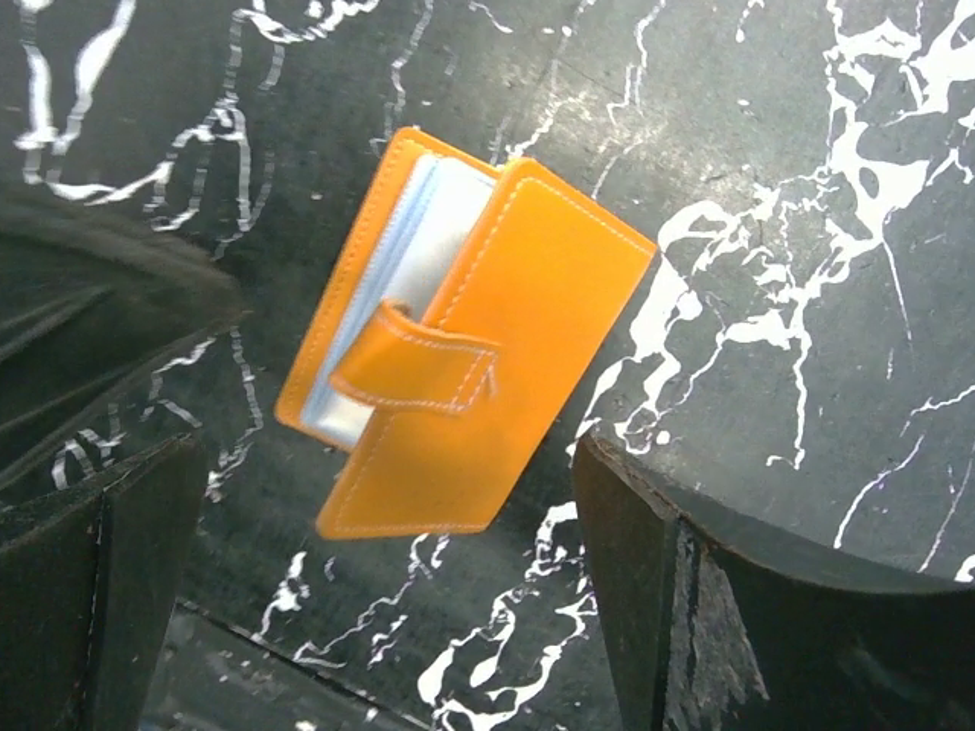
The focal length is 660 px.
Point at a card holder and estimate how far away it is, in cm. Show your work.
Location: (488, 270)
Endpoints: (320, 532), (541, 167)
Apparent size = sqrt((541 - 320)^2 + (532 - 167)^2) = 427 px
True size: about 11.2 cm
Depth = focal length * true size / apparent size = 660 * 11.2 / 427 = 17.3 cm
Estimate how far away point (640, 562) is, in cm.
10.5
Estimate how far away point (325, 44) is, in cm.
19.8
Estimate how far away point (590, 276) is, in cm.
17.8
